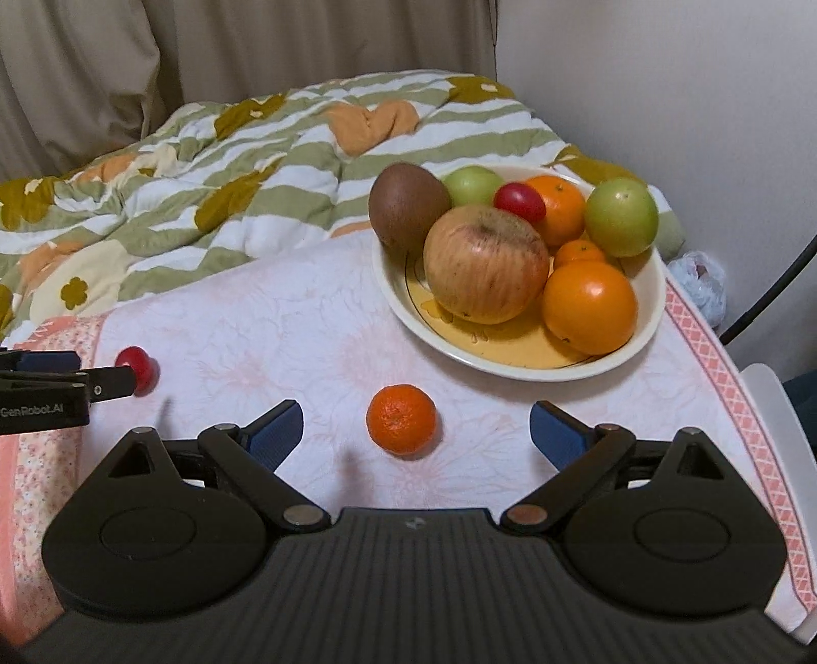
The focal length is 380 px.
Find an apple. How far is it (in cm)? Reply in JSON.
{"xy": [485, 264], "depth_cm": 18.9}
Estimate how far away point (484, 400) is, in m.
0.212
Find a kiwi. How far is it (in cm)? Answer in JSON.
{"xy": [406, 207], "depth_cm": 22.5}
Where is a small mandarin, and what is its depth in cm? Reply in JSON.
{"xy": [402, 419], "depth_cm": 17.9}
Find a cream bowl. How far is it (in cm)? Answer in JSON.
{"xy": [513, 372], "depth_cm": 18.4}
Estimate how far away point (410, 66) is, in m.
1.200
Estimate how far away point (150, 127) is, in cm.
94.9
